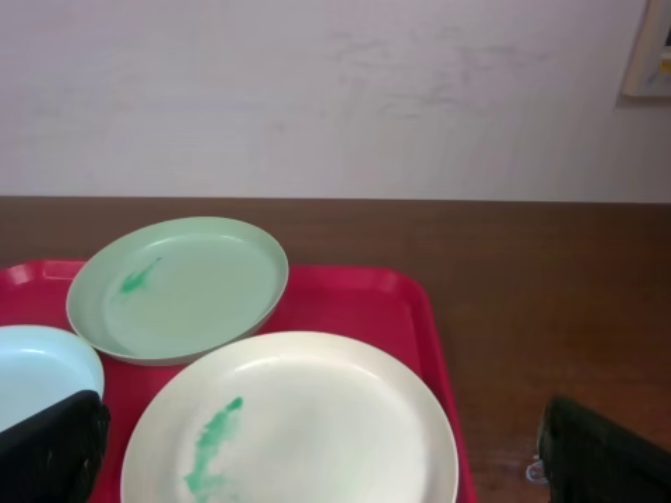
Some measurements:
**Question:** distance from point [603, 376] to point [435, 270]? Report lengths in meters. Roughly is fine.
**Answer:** Looks like 0.18 m.

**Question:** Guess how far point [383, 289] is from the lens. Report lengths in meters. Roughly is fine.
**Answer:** Around 0.43 m.

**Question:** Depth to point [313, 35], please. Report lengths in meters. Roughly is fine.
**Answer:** Maybe 0.52 m.

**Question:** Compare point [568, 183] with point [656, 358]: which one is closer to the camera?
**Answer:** The closer one is point [656, 358].

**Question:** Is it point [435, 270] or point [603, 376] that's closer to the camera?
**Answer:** Looks like point [603, 376].

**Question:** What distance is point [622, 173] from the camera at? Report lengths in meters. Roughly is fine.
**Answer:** Roughly 0.58 m.

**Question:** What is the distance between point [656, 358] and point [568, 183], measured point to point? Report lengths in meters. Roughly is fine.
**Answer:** Around 0.30 m.

